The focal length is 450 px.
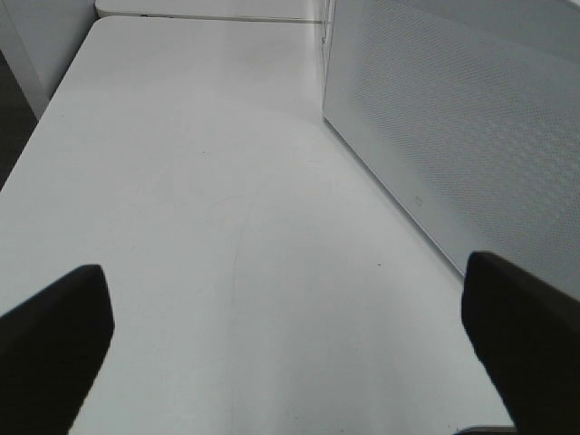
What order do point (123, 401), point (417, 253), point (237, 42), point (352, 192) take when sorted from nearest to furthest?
point (123, 401)
point (417, 253)
point (352, 192)
point (237, 42)

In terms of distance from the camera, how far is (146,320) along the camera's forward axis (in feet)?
1.23

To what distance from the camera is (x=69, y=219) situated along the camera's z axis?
437 millimetres

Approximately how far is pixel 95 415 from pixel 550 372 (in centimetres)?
33.0

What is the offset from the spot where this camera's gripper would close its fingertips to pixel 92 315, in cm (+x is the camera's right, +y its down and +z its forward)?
(-4.7, -0.3, -1.1)

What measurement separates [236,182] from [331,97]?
143mm

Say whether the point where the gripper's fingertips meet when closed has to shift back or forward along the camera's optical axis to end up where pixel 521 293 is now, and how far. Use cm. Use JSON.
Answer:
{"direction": "back", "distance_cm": 2.3}

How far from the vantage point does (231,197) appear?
1.524 ft

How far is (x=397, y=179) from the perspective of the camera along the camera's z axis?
1.465 feet

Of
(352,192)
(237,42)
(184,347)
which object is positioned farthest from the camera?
(237,42)

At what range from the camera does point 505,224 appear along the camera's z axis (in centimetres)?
33.8

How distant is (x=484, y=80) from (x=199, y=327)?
288 millimetres

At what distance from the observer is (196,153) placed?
1.647ft

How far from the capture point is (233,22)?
68.3 cm

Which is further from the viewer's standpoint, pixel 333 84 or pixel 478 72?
pixel 333 84

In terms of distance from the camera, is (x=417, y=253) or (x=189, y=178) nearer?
(x=417, y=253)

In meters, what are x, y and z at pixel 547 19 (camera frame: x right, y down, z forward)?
(0.146, -0.100, 0.254)

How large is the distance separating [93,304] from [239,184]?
0.37 meters

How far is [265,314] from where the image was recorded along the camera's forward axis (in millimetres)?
384

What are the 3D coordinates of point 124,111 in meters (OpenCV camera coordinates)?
(-0.197, -0.105, 0.542)

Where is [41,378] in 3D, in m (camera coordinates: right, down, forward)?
(-0.048, 0.035, 0.088)

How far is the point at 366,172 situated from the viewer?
496 mm

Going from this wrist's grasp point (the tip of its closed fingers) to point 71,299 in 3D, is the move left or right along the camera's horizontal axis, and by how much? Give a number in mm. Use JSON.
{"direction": "left", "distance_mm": 48}

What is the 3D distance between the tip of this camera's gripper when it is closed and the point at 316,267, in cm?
29.8

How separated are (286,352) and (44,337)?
29.5 centimetres

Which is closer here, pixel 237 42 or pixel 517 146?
pixel 517 146

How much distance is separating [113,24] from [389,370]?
1.962 ft
